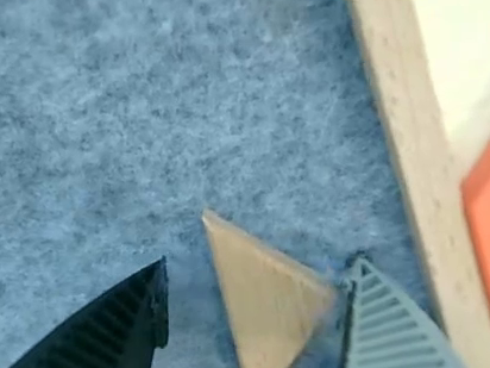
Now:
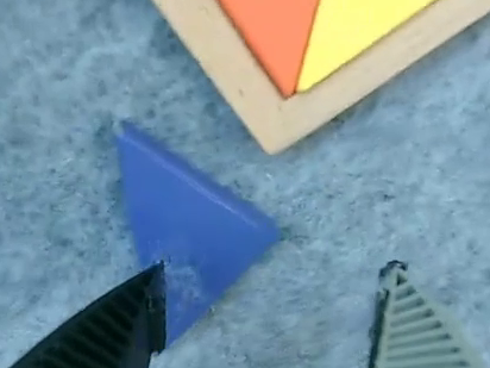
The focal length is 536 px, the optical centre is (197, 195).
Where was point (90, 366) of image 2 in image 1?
on the gripper
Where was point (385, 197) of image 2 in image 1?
out of view
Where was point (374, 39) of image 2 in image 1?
out of view
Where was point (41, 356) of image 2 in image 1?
on the gripper
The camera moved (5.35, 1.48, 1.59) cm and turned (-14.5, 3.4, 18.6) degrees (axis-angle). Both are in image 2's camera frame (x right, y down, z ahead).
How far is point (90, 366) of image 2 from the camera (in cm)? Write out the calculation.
Match in image 1: it moves with the camera, so can't triangulate
Depth: about 9.5 cm
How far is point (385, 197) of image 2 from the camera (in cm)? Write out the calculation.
Match in image 1: out of view, so can't triangulate
Depth: about 13.2 cm
